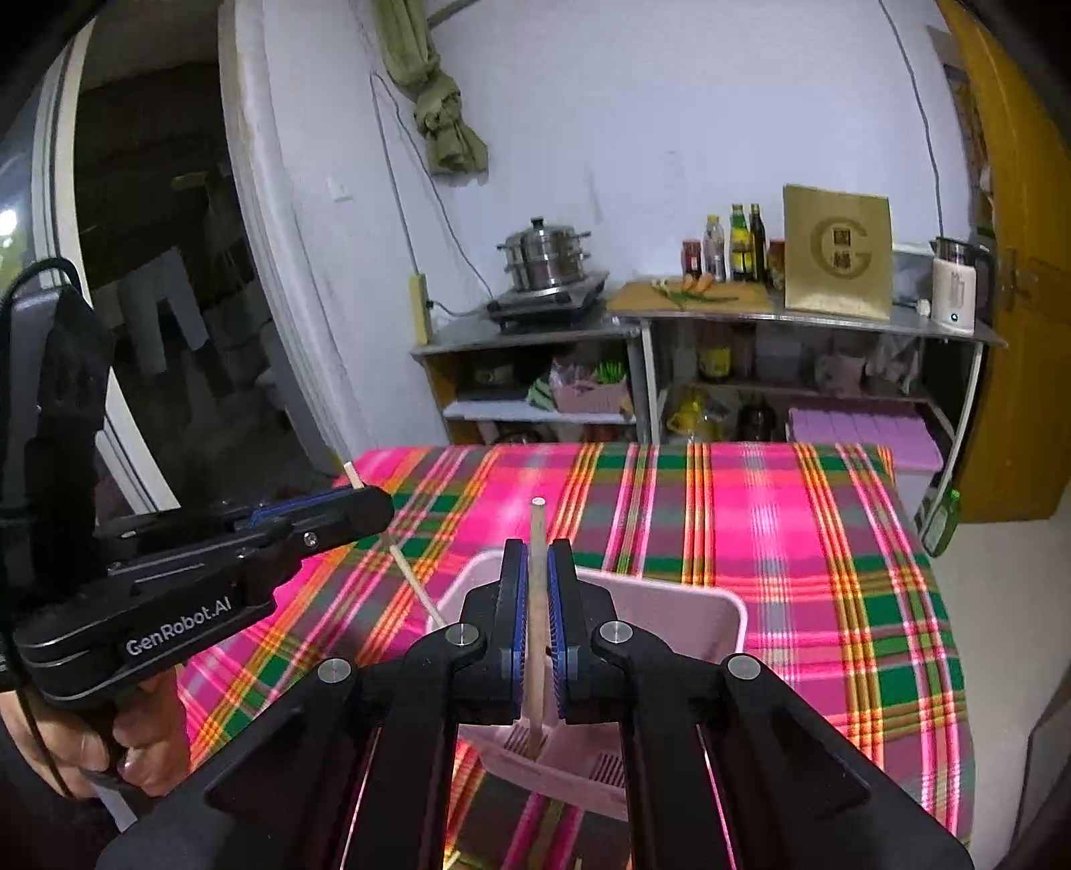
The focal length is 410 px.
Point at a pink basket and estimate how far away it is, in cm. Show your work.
Pixel: (586, 397)
Edge pixels: (554, 400), (627, 395)
Size in the image = √((627 - 554)² + (400 - 395)²) = 73 px
Actual size ≈ 22.1 cm
Distance = focal length · actual size / size in the image = 410 · 22.1 / 73 = 124.1 cm
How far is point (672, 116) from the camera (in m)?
0.964
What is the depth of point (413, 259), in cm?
123.3
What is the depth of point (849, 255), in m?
0.663
